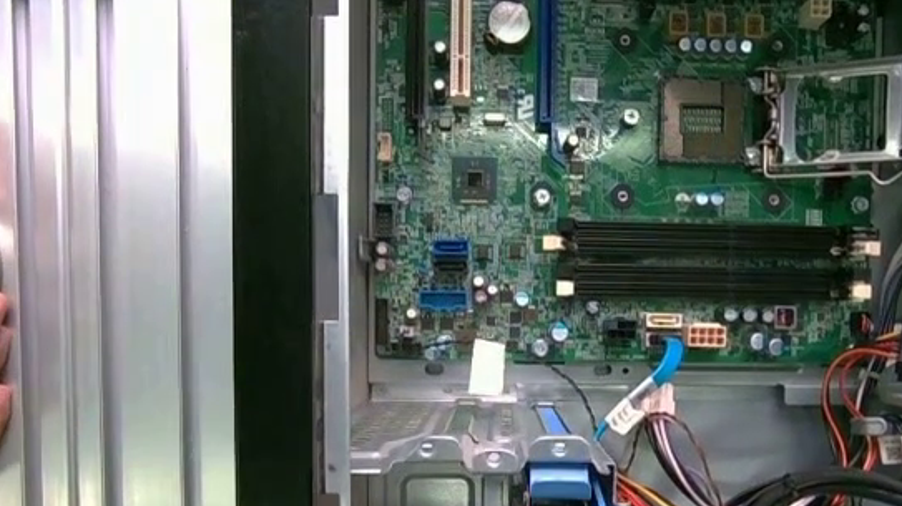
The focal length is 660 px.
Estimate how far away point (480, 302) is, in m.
0.31
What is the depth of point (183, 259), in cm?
32.9
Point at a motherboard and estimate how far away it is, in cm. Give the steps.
Position in the image: (582, 203)
Opposite edges: (374, 150), (869, 150)
Apparent size = 869 − 374 = 495 px
Actual size ≈ 23.5 cm
Depth = focal length × actual size ÷ apparent size = 660 × 23.5 ÷ 495 = 31.3 cm
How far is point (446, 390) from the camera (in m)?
0.32
